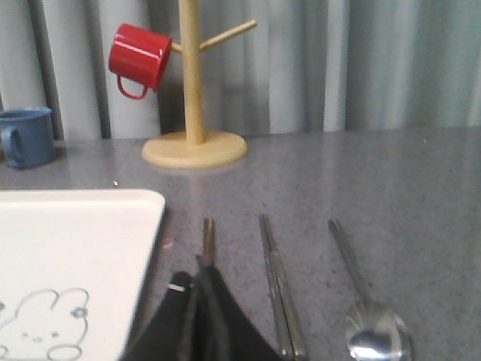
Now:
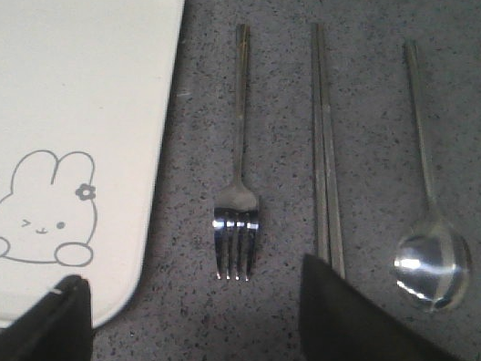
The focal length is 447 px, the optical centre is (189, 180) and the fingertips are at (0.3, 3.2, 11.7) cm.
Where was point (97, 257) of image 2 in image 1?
[85, 354]
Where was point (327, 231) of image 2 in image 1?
[286, 325]
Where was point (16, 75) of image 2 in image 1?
[31, 250]
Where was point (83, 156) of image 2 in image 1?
[79, 290]
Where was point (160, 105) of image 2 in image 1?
[144, 259]
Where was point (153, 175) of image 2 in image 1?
[137, 299]
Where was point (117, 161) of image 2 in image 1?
[107, 292]
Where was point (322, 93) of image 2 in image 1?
[271, 247]
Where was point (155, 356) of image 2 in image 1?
out of view
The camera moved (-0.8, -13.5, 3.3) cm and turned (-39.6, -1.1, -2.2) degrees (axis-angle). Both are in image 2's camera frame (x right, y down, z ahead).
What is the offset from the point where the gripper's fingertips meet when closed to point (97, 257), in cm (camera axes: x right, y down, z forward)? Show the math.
Same point in image 1: (85, 354)
Lens distortion: small
Corrected for the turn = (85, 354) rotated by (39.6, 1.1, 2.2) degrees = (95, 28)
Parallax in y = 28 - 257 = -229 px
Pixels from centre = 28 - 180 = -152 px
Depth = (focal length · move down - pixels from centre · move ahead) / parallax = (447 · (-13.5) - (-152) · 3.3) / (-229) = (-6034.5 - (-501.6)) / (-229) = -5532.9 / (-229) = 24.2 cm
Right of the camera = (x - centre x) · depth / focal length = (97 - 189) · 24.2 / 447 = -5.0 cm
Down from the camera = (y - centre y) · depth / focal length = (257 - 180) · 24.2 / 447 = 4.2 cm
From the fingertips = (right, down, depth) - fingertips = (-5.0, 4.2, 24.2) - (0.3, 3.2, 11.7) = (-5.3, 1.0, 12.5) cm
Between the fingers? no
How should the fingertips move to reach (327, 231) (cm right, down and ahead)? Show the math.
Same point in image 1: (286, 325)
Lens distortion: small
Corrected for the turn = (286, 325) rotated by (39.6, 1.1, 2.2) degrees = (298, 7)
Parallax in y = 7 - 231 = -224 px
Pixels from centre = 7 - 180 = -173 px
Depth = (focal length · move down - pixels from centre · move ahead) / parallax = (447 · (-13.5) - (-173) · 3.3) / (-224) = (-6034.5 - (-570.9)) / (-224) = -5463.6 / (-224) = 24.4 cm
Right of the camera = (x - centre x) · depth / focal length = (327 - 189) · 24.4 / 447 = 7.5 cm
Down from the camera = (y - centre y) · depth / focal length = (231 - 180) · 24.4 / 447 = 2.8 cm
From the fingertips = (right, down, depth) - fingertips = (7.5, 2.8, 24.4) - (0.3, 3.2, 11.7) = (7.2, -0.4, 12.7) cm
Between the fingers? no
